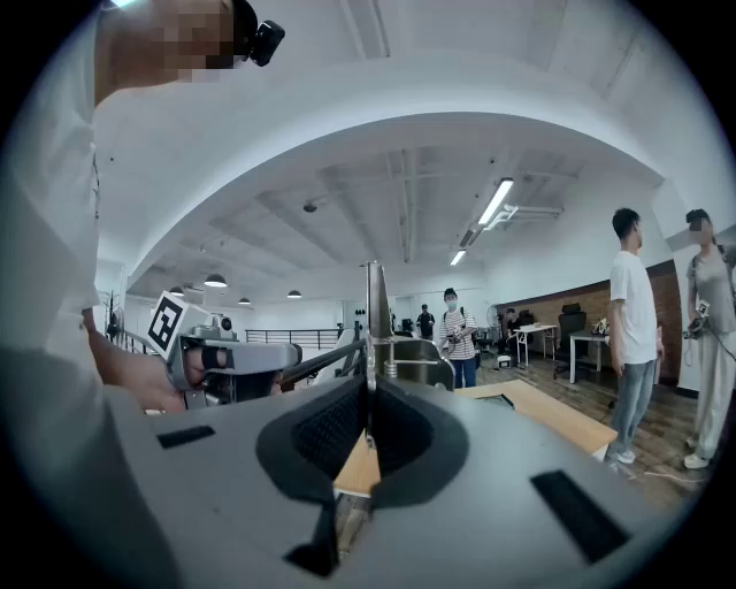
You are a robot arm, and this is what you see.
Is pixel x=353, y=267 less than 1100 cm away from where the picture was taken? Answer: yes
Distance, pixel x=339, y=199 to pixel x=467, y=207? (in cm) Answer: 264.6 cm
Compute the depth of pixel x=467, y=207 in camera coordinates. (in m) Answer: 3.176 m
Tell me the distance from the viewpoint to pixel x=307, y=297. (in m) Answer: 5.687 m
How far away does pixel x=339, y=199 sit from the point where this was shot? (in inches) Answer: 118.3 in
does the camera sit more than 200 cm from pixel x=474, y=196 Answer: yes
